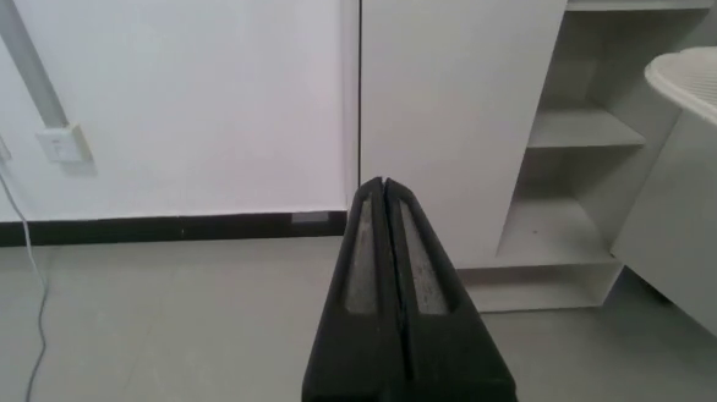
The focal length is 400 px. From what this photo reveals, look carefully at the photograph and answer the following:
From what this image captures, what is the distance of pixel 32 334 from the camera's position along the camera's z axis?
697mm

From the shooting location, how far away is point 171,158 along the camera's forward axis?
2.531 ft

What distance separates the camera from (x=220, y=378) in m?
0.64

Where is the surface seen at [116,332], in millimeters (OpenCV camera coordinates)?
(-439, 239, 701)

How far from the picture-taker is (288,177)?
0.81 m

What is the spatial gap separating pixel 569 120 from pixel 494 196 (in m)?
0.23

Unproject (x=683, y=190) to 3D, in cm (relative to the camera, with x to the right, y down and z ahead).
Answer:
(44.8, -1.5, 55.4)

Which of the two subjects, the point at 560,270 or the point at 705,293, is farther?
the point at 560,270

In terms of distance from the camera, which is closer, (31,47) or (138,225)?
(31,47)

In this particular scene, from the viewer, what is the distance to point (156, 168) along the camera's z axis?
2.558 ft

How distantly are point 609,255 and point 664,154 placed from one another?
202mm

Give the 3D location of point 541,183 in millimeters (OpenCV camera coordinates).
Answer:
(380, -36, 836)

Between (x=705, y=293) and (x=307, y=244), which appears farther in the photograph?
(x=307, y=244)

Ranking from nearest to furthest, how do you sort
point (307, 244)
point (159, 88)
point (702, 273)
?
point (702, 273) → point (159, 88) → point (307, 244)

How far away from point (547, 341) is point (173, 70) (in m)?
0.82

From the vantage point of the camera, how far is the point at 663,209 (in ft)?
1.91

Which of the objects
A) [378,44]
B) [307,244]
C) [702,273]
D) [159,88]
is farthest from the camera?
[307,244]

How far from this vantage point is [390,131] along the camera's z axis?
1.662ft

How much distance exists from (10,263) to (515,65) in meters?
1.03

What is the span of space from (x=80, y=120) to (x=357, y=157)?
21.85 inches

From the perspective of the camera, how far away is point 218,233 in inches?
33.92

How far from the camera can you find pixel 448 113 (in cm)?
50.1

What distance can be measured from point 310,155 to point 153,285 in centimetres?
40.6
